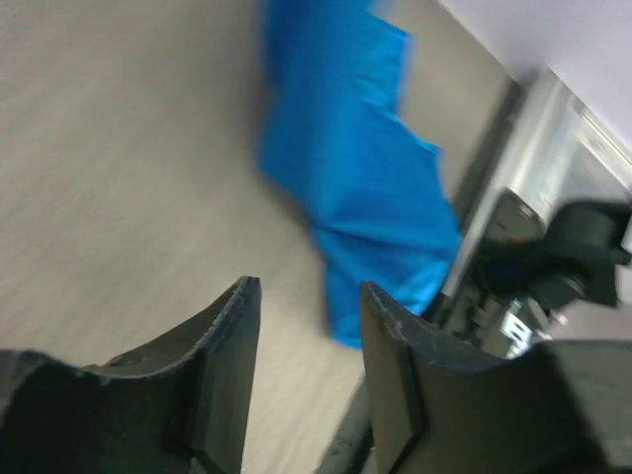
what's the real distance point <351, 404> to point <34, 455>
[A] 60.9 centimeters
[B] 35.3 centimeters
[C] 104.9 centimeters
[B] 35.3 centimeters
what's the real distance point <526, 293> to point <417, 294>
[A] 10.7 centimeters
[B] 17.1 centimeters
[A] 10.7 centimeters
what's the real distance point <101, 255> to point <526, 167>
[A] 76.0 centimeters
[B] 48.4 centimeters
[B] 48.4 centimeters
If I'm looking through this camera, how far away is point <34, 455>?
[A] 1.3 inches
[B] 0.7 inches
[A] 1.3 inches
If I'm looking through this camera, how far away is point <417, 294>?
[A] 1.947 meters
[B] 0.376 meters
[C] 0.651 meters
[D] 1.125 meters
[B] 0.376 meters
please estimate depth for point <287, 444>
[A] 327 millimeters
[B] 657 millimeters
[A] 327 millimeters
